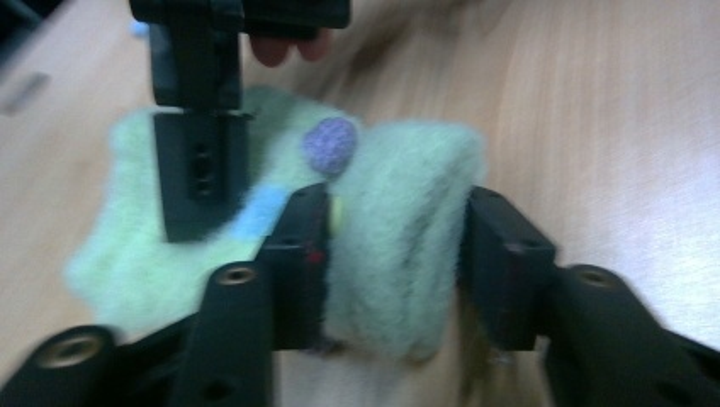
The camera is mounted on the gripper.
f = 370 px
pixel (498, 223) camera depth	76 mm
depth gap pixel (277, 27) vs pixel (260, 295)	55 mm
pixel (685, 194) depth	95 mm
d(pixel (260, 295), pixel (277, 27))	91 mm
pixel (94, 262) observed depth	115 mm
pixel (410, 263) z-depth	83 mm
